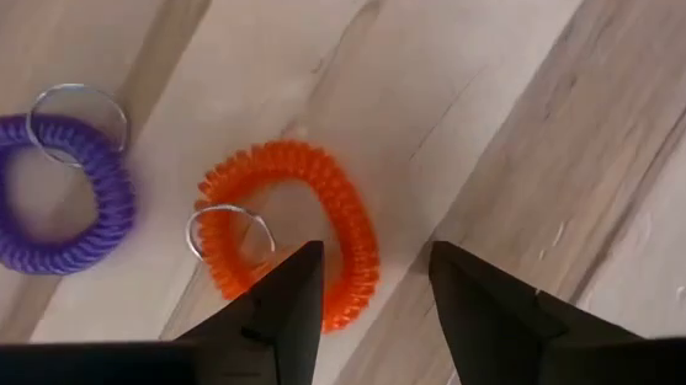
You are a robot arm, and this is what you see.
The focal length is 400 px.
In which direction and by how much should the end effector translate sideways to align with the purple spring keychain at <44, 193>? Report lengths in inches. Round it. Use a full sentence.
In the left-right direction, the purple spring keychain at <44, 193> is displaced from the claw by 4 inches to the left.
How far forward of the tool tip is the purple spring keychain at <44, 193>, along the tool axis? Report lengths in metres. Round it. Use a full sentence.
Looking down the gripper's axis, the fingertips are behind the purple spring keychain at <44, 193> by 0.02 metres.
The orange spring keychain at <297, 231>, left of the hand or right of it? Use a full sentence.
For alignment with the orange spring keychain at <297, 231>, the direction of travel is left.
